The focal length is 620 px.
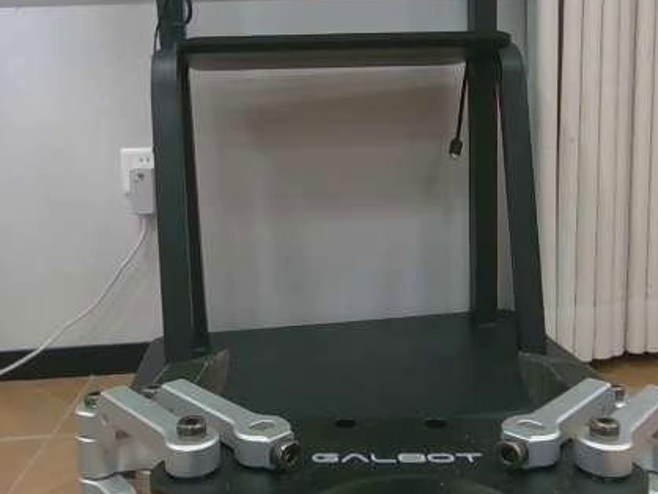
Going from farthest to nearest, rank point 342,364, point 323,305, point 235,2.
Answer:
point 323,305, point 235,2, point 342,364

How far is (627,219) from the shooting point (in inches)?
42.55

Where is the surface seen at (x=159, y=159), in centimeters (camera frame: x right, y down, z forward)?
(-23.8, -12.4, 87.0)

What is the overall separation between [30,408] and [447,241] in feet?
2.682

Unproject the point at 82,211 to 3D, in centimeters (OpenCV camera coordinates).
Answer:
(-46.0, -6.7, 115.9)

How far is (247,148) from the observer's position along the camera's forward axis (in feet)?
3.788

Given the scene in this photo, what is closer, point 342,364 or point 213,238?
point 342,364

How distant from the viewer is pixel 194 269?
1.052 meters

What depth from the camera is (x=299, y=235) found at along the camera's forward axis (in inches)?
47.03

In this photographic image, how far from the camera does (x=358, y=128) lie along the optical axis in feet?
3.810

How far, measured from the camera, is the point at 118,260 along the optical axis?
1182 mm

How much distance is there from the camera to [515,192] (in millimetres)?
933

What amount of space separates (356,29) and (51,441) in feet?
2.851

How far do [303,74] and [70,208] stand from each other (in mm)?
501

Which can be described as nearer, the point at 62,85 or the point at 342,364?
the point at 342,364

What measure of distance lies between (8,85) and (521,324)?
3.194 feet

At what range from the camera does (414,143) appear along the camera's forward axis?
1.176 meters

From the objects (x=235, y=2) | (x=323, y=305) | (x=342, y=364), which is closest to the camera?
(x=342, y=364)

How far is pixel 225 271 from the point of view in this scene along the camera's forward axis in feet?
3.927

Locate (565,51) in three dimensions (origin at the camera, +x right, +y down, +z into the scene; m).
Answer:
(0.403, -0.334, 1.022)

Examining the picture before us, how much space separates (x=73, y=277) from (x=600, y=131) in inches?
39.31

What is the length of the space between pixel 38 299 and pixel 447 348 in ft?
2.525

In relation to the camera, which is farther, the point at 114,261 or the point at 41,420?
the point at 114,261
